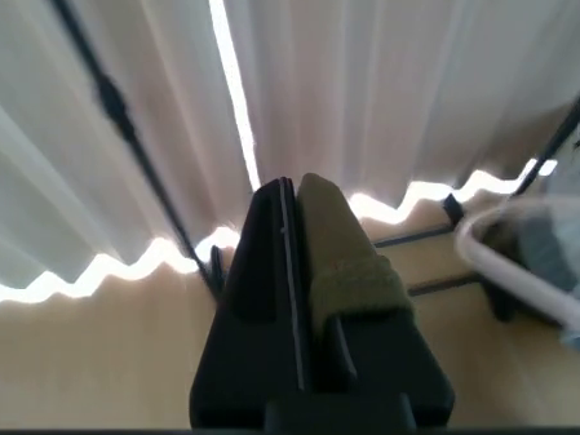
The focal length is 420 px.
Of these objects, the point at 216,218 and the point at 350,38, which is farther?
the point at 216,218

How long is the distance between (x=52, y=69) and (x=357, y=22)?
1.697ft

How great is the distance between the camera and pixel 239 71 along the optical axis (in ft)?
2.42

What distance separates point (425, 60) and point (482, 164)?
0.54 meters

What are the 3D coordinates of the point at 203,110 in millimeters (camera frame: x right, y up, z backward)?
(-170, 210, -818)

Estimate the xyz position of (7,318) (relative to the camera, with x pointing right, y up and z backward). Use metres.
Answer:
(-0.865, -0.308, -1.249)

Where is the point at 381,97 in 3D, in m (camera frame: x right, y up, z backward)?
(0.196, 0.263, -0.940)

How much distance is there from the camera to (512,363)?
1.11 metres

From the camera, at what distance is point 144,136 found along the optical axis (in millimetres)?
825

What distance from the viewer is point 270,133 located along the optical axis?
0.92m

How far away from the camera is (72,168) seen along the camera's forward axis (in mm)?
858

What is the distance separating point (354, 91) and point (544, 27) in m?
0.38

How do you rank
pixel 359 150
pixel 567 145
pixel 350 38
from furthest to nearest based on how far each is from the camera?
pixel 359 150
pixel 567 145
pixel 350 38

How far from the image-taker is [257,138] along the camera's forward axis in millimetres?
912

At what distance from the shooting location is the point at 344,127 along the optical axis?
942mm

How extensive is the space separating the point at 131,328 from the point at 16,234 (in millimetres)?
405

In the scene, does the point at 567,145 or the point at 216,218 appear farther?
the point at 216,218

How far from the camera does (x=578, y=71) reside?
3.202 ft

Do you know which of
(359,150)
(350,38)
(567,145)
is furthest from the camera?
(359,150)

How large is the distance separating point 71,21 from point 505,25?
2.551 ft

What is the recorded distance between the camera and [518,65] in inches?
36.48

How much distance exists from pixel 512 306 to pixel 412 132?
557 millimetres
